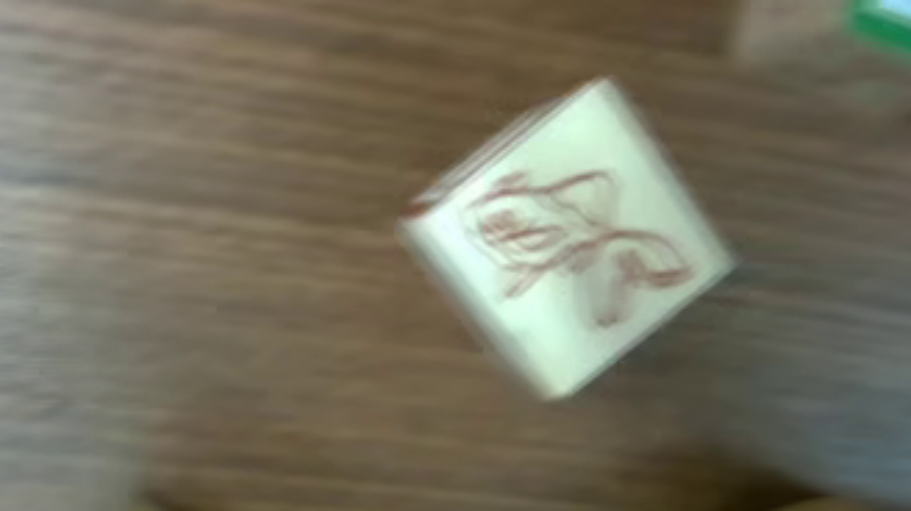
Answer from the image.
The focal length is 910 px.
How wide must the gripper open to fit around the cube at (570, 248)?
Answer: 3.2 centimeters
